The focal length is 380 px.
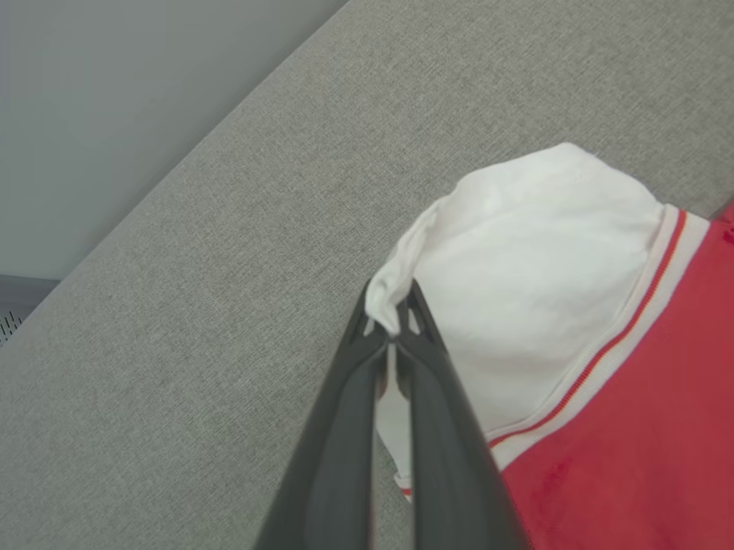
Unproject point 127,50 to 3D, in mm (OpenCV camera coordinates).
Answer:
(-230, -216, 348)

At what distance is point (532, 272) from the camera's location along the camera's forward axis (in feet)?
0.474

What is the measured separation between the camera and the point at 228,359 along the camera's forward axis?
19.7cm

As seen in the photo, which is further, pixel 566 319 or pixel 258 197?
pixel 258 197

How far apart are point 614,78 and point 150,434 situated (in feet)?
0.981

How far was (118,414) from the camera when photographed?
0.689ft

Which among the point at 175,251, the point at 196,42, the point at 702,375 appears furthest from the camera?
the point at 196,42

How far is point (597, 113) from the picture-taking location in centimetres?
17.0

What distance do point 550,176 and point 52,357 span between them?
303 mm

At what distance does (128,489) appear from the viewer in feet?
0.654

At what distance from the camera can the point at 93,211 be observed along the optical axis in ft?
1.593

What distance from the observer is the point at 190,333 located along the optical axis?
207mm

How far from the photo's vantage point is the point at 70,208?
464 mm

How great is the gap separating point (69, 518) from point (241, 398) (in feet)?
0.423

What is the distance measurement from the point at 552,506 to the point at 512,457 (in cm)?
2.4

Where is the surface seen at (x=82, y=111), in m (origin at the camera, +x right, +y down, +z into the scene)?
(-0.290, -0.167, 0.372)

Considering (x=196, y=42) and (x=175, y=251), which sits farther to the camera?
(x=196, y=42)

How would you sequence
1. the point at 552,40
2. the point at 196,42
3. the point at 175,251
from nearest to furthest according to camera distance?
the point at 552,40
the point at 175,251
the point at 196,42

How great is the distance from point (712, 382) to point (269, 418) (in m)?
0.192

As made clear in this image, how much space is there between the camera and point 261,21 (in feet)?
1.287

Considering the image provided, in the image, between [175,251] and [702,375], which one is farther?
[175,251]

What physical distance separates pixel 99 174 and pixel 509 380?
1.663 feet

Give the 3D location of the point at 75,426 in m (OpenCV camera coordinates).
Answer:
(-0.169, 0.088, 0.218)
